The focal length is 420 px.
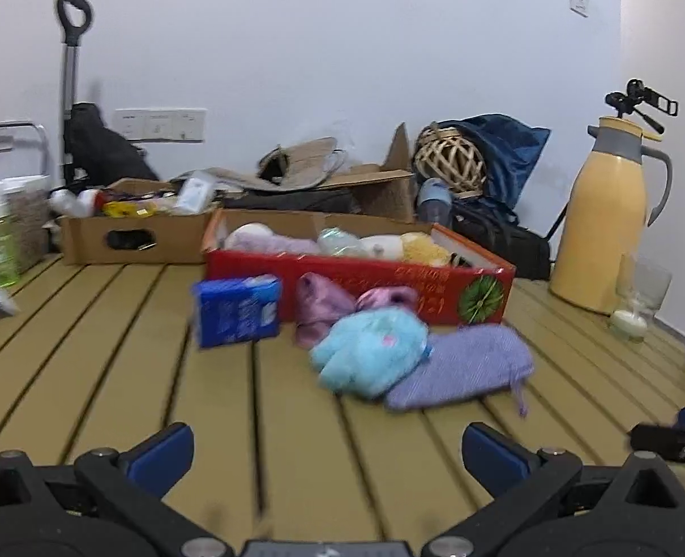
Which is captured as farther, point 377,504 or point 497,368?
point 497,368

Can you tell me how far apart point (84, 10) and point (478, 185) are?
1.085 meters

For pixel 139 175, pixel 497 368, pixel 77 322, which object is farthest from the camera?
pixel 139 175

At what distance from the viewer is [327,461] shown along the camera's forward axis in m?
0.232

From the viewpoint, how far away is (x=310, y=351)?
359 mm

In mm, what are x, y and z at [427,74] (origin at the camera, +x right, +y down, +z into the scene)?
(246, -599, 1112)

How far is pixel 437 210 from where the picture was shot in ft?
2.671

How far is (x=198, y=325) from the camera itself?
33.0cm

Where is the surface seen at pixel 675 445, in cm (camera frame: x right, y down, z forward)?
(16.8, 7.7, 14.9)

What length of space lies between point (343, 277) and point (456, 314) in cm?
13.6

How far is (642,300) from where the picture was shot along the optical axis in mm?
479

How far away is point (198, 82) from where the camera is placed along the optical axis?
1.002 metres

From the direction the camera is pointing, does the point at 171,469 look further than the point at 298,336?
No

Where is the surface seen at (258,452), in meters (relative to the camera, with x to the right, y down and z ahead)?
(-0.050, 0.104, 0.234)

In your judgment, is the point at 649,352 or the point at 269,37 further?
the point at 269,37

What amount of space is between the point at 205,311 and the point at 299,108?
901 mm

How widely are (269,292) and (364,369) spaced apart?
113 mm

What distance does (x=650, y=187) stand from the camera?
1206 millimetres

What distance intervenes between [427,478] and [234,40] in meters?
1.130

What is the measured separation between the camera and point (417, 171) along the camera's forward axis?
1114 millimetres

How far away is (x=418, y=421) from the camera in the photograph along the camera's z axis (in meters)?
0.280

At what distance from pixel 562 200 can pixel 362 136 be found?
0.748m

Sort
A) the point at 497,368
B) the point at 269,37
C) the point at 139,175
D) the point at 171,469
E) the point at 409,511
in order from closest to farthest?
the point at 171,469, the point at 409,511, the point at 497,368, the point at 139,175, the point at 269,37
